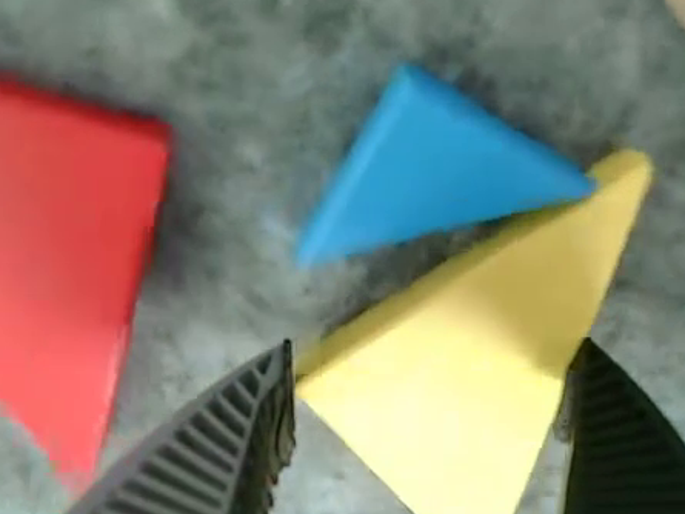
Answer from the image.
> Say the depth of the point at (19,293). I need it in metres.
approx. 0.101 metres
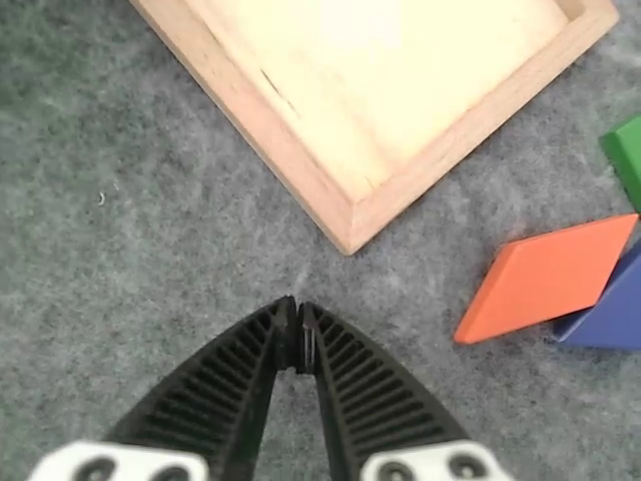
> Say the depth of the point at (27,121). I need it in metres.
approx. 0.128 metres
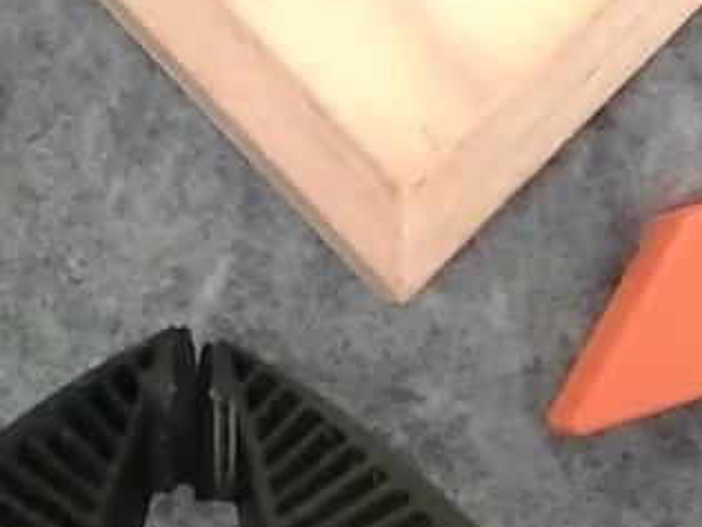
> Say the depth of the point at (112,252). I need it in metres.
approx. 0.134 metres
